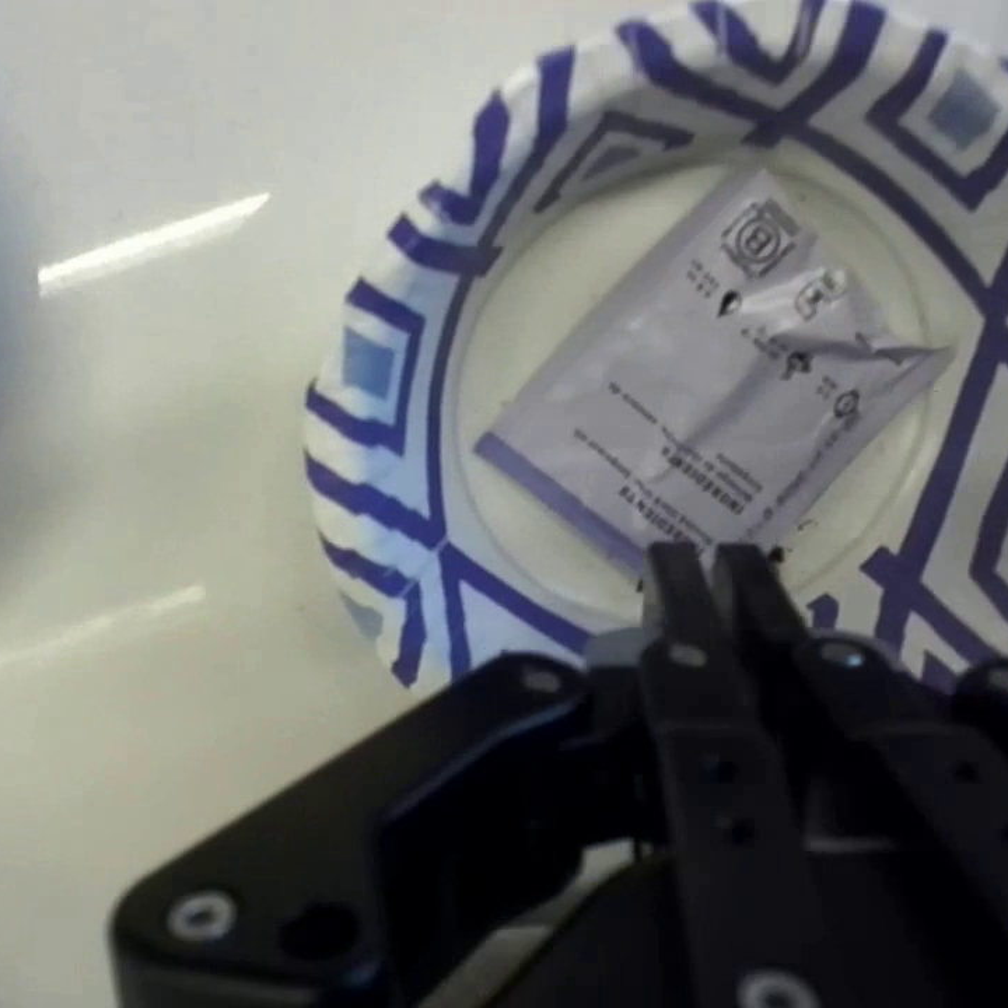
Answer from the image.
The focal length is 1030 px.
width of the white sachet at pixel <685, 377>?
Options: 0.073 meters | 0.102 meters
0.073 meters
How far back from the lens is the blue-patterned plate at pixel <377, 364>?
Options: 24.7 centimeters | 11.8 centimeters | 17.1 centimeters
17.1 centimeters
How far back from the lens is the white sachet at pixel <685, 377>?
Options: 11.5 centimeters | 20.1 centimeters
20.1 centimeters
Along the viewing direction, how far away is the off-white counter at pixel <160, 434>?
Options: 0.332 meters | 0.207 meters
0.207 meters
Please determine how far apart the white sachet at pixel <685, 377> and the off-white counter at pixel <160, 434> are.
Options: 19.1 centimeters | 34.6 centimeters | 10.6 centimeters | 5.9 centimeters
10.6 centimeters
